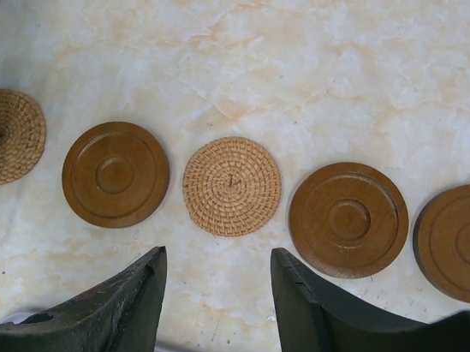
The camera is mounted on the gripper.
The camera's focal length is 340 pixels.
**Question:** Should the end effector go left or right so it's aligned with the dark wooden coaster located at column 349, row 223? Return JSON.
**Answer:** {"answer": "right"}

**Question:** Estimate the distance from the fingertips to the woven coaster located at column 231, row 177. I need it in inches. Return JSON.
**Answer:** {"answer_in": 7.4}

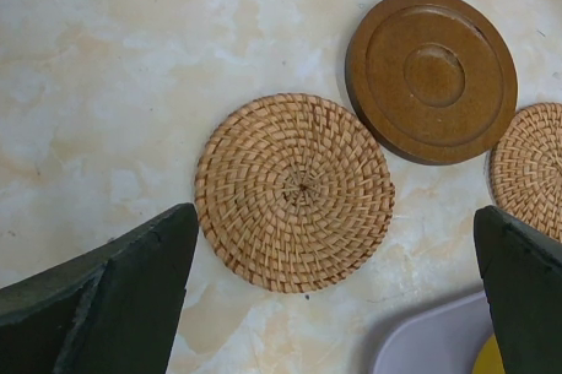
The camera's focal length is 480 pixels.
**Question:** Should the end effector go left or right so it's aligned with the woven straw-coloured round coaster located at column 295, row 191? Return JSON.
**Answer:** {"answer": "left"}

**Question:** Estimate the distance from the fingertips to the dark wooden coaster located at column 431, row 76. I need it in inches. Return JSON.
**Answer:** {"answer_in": 6.5}

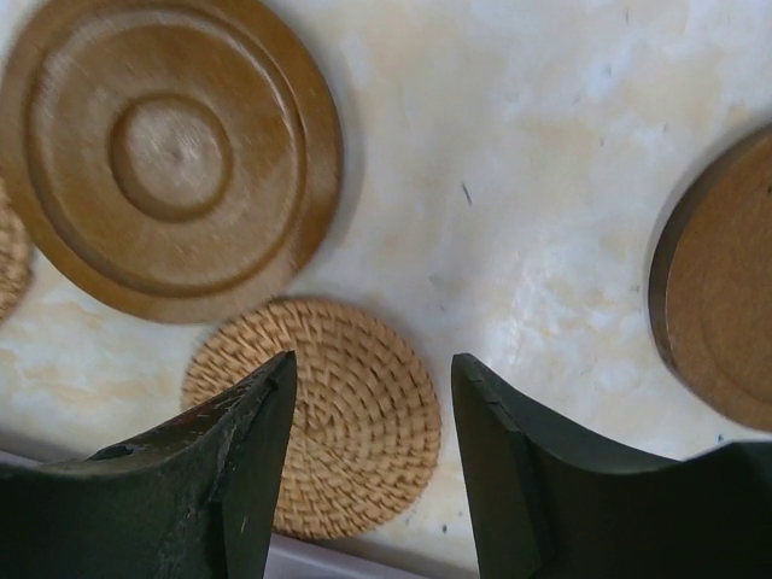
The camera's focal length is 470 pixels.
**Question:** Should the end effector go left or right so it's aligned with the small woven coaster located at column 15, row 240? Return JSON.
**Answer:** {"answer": "left"}

